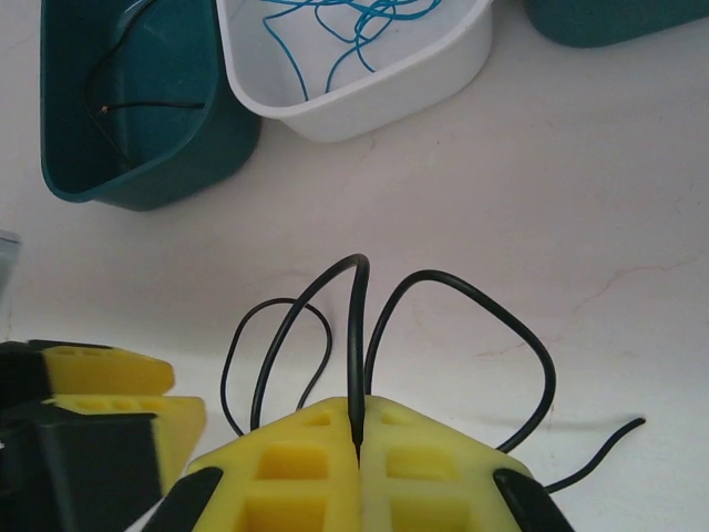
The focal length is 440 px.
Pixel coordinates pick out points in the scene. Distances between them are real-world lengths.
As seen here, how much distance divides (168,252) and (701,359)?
341 mm

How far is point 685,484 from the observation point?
7.62 inches

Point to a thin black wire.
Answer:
[147, 105]

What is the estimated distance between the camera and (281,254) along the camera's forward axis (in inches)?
11.80

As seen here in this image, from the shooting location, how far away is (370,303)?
26.8cm

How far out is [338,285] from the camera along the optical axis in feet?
0.91

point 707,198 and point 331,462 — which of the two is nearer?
point 331,462

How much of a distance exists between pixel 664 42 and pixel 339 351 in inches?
9.79

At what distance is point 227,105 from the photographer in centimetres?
27.5

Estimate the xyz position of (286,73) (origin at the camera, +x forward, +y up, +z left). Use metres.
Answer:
(0.318, 0.141, 0.048)

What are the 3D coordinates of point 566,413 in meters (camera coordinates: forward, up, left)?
(0.216, -0.074, -0.107)

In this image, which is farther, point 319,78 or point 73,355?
point 319,78

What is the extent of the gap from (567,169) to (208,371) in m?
0.26

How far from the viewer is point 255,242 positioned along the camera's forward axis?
0.31 m

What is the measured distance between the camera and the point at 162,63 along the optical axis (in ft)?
1.26

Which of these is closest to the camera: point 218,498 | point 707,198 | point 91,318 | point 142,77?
point 218,498

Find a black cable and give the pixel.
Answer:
(357, 333)

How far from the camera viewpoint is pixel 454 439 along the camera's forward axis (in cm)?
7.3

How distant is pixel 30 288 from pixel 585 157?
46.3 centimetres
